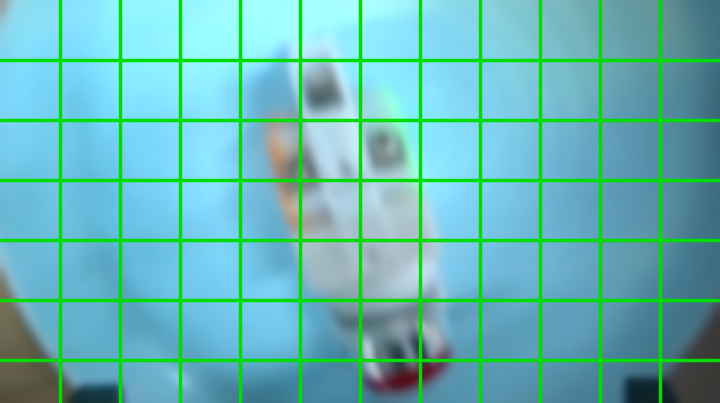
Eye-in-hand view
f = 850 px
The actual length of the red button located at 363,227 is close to 8.7cm.
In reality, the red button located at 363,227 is 3.2cm wide.
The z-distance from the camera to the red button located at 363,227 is 19.6cm.
